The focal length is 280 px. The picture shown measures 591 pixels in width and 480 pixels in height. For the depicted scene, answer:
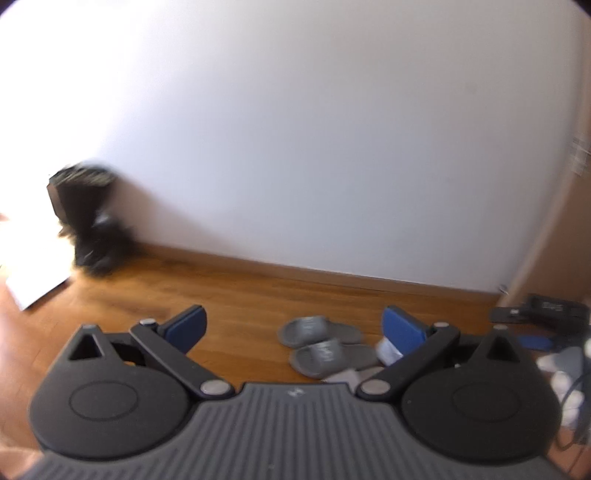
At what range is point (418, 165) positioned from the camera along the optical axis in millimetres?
780

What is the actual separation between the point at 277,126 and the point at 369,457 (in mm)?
795

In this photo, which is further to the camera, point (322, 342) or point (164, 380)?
point (322, 342)

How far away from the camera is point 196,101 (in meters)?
0.696

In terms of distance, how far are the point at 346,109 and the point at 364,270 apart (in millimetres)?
535

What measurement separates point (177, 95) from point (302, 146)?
16.35 inches

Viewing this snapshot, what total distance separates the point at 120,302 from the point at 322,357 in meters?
0.594

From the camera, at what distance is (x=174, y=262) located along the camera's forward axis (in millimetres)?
882

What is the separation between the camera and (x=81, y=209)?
733 mm

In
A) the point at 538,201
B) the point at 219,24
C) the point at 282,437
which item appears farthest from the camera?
the point at 538,201

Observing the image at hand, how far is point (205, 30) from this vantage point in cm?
58.3

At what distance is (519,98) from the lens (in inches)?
24.68

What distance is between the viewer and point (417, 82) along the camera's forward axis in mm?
650

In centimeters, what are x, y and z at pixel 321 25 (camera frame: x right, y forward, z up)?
(4.4, 57.9, 59.2)

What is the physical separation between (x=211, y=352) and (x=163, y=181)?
56.1 cm

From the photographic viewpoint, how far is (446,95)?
0.661 meters

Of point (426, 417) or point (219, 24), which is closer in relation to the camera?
point (426, 417)

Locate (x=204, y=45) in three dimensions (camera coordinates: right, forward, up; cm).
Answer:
(-28.5, 60.9, 57.0)

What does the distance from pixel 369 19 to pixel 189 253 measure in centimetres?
92.6

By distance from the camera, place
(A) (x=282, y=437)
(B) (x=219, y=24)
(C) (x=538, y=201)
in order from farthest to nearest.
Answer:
1. (C) (x=538, y=201)
2. (B) (x=219, y=24)
3. (A) (x=282, y=437)

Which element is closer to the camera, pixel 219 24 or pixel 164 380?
pixel 164 380

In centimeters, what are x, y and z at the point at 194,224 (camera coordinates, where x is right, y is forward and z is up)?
(-37.3, 89.3, 7.5)

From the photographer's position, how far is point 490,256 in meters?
0.944
